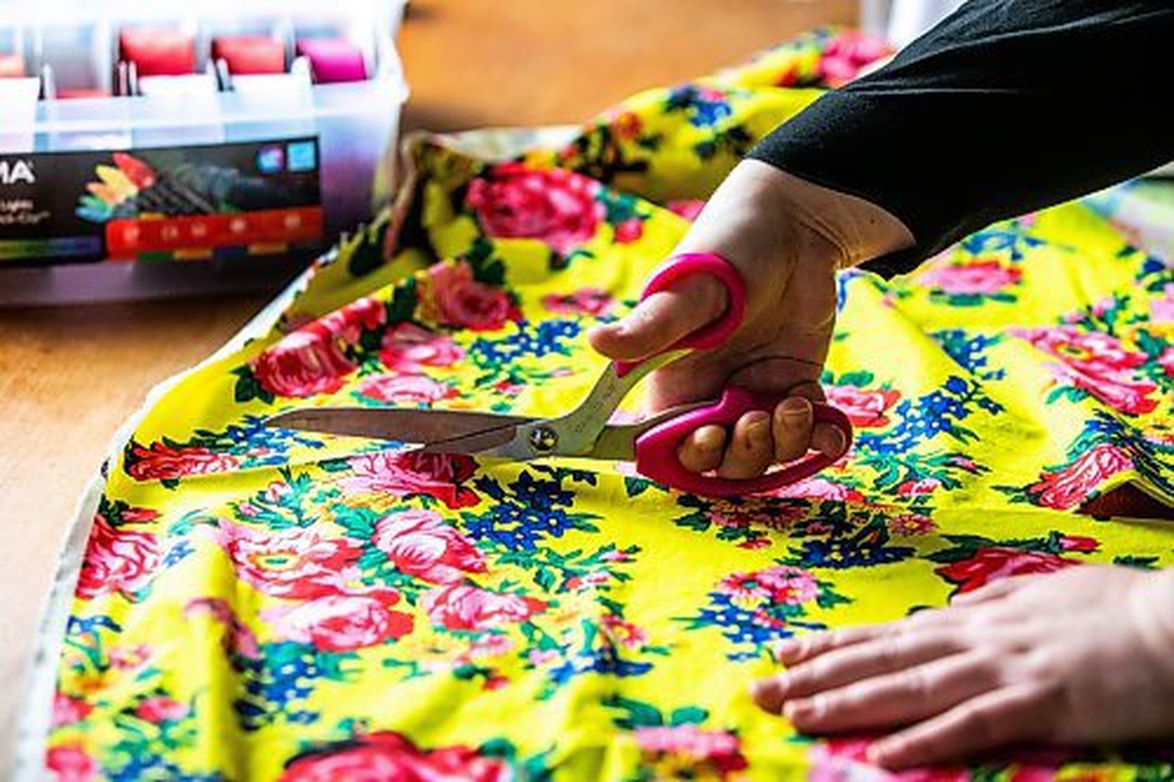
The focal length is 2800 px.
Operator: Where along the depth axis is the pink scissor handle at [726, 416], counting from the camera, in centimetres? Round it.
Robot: approx. 100 cm
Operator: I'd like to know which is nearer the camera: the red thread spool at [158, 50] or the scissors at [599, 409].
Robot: the scissors
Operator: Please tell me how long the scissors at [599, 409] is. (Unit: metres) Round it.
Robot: approx. 0.21 m
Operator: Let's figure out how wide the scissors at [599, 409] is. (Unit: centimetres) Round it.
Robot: approx. 7 cm
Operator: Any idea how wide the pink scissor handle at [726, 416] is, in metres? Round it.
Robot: approx. 0.04 m
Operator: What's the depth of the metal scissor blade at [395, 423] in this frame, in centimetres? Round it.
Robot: approx. 102 cm
